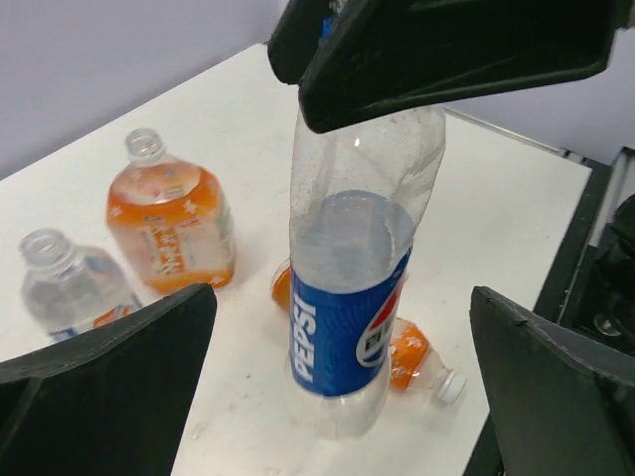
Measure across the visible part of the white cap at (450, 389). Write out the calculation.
True size ≈ 3.2 cm
Endpoints: (443, 404), (458, 374)
Size in pixels = √((458 - 443)² + (404 - 374)²) = 34 px
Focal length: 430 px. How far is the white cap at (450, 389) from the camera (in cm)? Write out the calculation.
Depth = focal length · true size / size in pixels = 430 · 3.2 / 34 = 40.5 cm
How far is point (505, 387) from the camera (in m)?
0.12
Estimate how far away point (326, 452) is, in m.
0.40
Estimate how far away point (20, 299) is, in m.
0.47
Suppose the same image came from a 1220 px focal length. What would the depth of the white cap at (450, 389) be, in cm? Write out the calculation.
Depth = focal length · true size / size in pixels = 1220 · 3.2 / 34 = 114.8 cm
